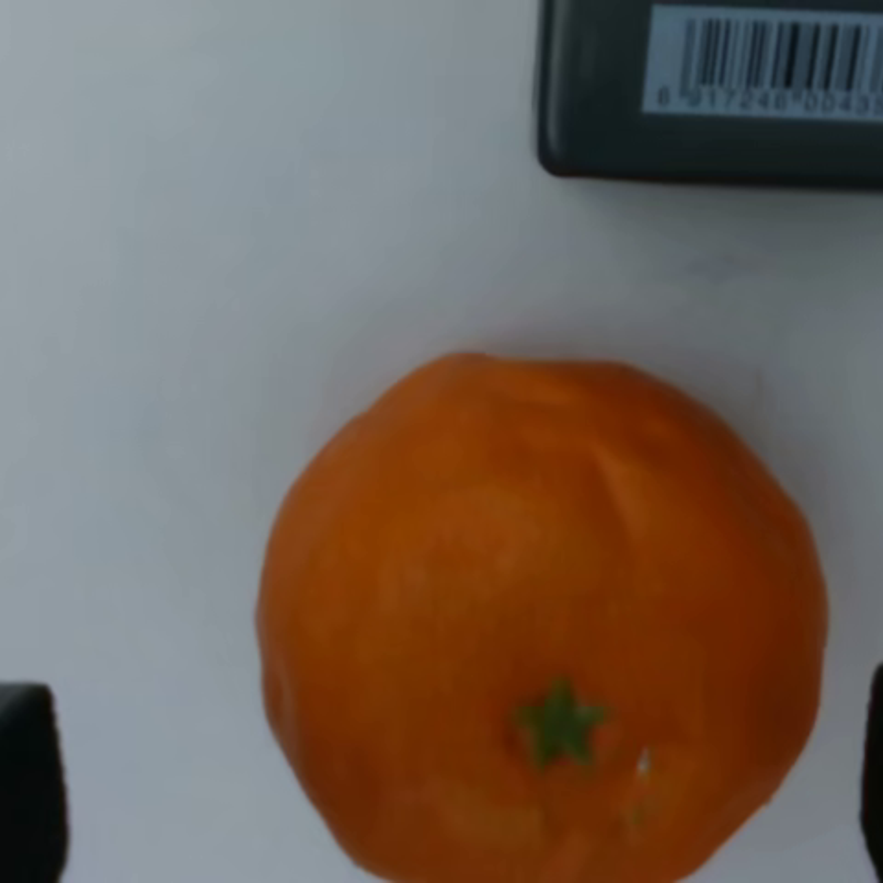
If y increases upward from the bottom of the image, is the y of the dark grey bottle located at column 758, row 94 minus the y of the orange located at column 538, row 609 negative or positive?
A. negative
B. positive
B. positive

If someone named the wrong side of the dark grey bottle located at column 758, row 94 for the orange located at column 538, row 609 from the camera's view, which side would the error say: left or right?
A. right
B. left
A. right

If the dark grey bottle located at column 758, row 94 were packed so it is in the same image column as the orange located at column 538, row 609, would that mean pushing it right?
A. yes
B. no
B. no

